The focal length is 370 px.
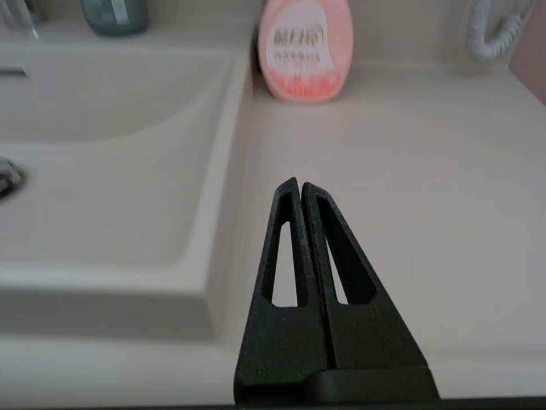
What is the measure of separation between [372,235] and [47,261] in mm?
298

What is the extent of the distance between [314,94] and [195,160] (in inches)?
6.50

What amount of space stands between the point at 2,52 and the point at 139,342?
415 mm

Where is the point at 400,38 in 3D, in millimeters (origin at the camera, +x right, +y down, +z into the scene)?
(181, -236, 515)

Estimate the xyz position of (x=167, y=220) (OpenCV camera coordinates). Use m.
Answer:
(-0.103, 0.015, 0.359)

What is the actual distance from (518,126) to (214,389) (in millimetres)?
431

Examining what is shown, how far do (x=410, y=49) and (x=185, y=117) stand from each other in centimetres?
33.5

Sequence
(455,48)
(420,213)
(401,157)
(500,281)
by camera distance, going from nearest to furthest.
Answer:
(500,281)
(420,213)
(401,157)
(455,48)

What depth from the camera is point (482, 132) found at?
412 mm

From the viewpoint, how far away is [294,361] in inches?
2.74

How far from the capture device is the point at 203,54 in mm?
433

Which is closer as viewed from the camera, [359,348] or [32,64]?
[359,348]

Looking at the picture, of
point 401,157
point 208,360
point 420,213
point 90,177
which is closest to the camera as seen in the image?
point 208,360

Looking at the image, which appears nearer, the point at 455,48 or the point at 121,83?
the point at 121,83

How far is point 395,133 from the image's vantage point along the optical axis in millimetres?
412

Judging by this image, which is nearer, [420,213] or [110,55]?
[420,213]

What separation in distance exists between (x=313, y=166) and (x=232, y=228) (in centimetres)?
11.7

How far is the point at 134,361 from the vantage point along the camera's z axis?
232 millimetres

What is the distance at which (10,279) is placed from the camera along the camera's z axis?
20.9 centimetres

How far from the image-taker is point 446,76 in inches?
19.82

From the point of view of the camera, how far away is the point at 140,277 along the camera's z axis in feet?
0.693

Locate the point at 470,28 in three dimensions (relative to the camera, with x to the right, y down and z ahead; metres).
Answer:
(0.248, -0.221, 0.453)

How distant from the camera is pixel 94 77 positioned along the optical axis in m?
0.448
